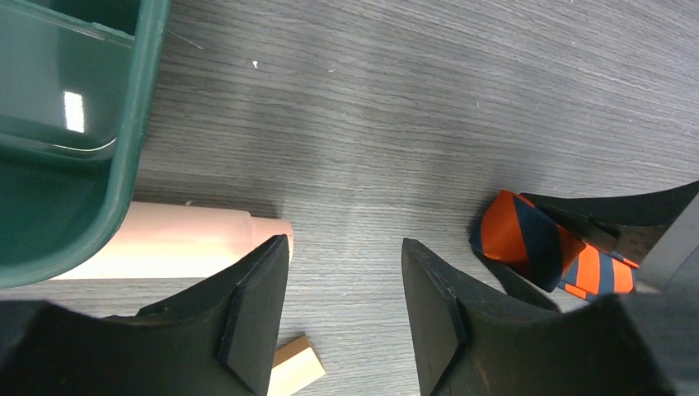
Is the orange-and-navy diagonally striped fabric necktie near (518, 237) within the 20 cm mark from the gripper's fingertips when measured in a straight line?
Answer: yes
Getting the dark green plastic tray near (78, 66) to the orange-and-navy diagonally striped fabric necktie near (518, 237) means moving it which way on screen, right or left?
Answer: right
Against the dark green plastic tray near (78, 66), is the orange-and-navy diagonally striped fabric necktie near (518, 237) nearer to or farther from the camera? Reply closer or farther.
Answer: farther
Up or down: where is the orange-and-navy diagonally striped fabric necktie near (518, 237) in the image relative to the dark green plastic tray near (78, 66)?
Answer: down
